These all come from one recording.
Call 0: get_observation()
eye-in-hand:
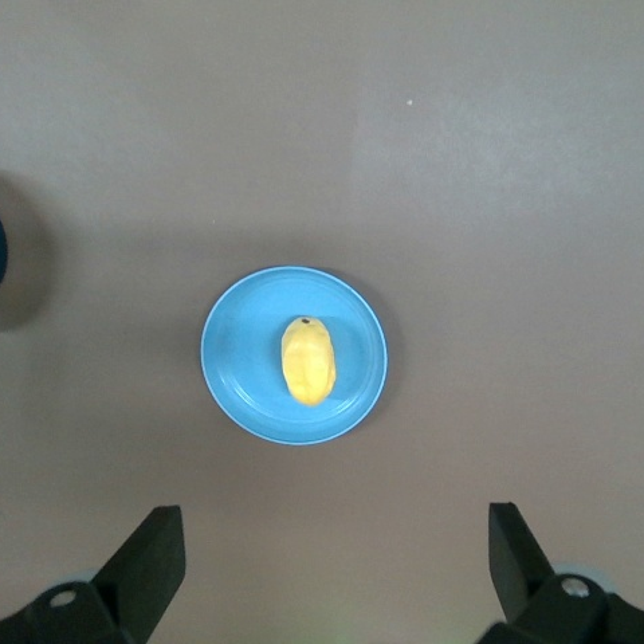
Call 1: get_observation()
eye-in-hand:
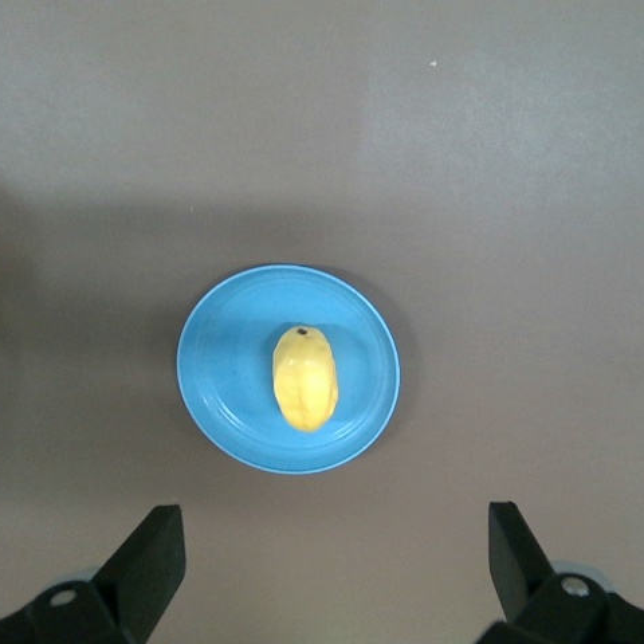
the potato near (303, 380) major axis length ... 8.6 cm
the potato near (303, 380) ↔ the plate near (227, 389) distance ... 10.8 cm
